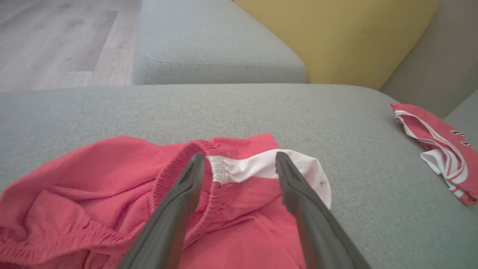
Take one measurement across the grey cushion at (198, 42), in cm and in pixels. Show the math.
Real size ≈ 52.6 cm
Edges: (136, 42), (282, 42)
Apparent size = 282 − 136 = 146 px
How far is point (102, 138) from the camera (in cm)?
20.8
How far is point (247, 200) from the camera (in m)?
0.147
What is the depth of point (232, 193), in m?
0.145
